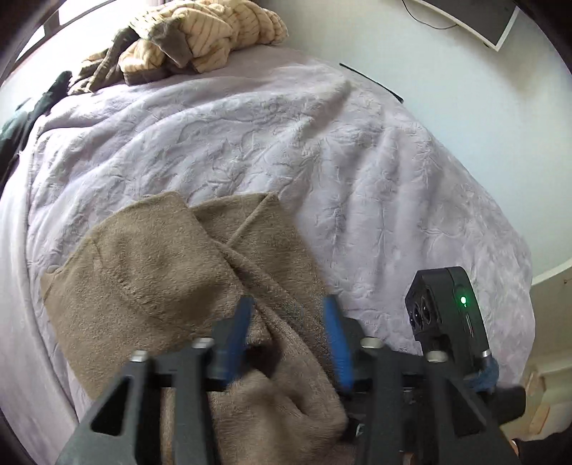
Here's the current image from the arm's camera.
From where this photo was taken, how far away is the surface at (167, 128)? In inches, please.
8.4 in
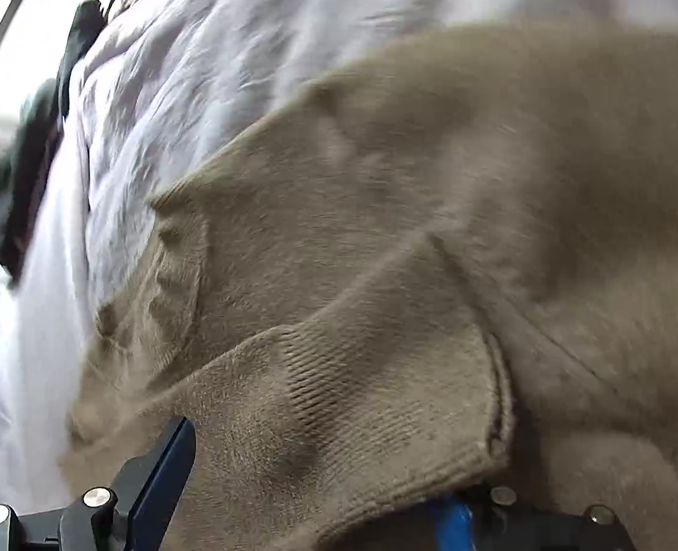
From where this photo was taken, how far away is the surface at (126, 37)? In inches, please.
13.4 in
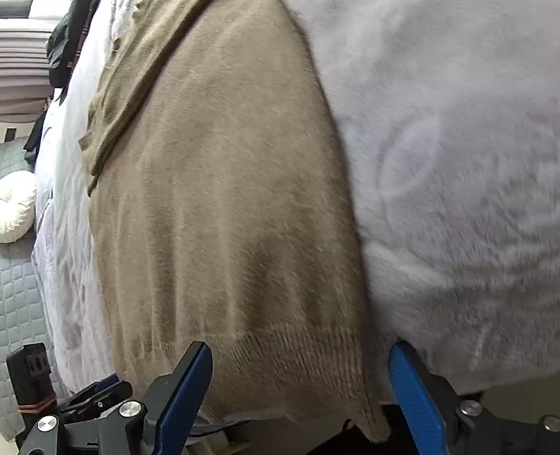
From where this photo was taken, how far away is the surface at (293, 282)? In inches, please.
5.0 in
